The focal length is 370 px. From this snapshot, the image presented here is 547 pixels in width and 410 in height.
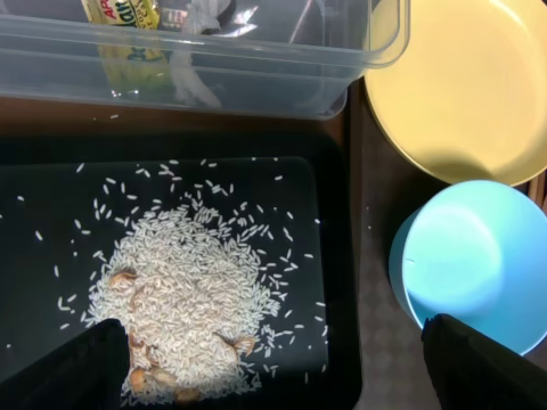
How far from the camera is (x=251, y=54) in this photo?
17.9 cm

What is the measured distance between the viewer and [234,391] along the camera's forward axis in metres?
0.255

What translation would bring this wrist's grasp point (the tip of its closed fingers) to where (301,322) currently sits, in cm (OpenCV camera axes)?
(2.1, 5.2, 17.4)

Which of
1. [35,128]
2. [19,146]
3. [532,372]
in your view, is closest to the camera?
[532,372]

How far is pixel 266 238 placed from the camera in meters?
0.271

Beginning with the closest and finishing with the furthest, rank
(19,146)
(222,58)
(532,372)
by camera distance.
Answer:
(532,372) → (222,58) → (19,146)

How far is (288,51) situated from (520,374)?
0.160 m

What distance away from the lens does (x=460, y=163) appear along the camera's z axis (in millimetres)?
299

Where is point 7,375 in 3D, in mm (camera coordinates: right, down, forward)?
(-172, 110, 237)

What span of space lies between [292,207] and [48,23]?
0.595 ft

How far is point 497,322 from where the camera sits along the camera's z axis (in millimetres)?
267

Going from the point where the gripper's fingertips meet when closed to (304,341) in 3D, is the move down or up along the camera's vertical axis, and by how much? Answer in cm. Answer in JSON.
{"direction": "down", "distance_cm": 6.5}

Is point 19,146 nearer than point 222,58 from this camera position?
No

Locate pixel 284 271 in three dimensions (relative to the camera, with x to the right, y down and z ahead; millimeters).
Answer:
(8, 49, 271)

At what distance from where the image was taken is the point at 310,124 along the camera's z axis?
0.283 m

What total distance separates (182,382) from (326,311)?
11.1 cm

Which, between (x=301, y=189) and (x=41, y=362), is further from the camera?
(x=301, y=189)

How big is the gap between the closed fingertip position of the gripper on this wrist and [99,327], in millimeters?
41

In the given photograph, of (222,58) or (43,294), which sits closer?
(222,58)

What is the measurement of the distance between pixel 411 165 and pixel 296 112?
0.333 ft

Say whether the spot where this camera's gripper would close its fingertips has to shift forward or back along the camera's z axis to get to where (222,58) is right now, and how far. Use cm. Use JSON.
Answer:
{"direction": "forward", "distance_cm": 9.4}

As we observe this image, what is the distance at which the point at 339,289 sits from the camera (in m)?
0.265

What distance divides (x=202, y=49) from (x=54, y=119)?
0.147 m

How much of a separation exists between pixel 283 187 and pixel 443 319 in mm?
200

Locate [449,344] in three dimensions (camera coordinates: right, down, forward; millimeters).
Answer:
(37, 29, 76)

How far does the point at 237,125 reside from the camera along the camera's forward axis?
27.4 centimetres

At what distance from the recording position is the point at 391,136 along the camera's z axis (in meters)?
0.285
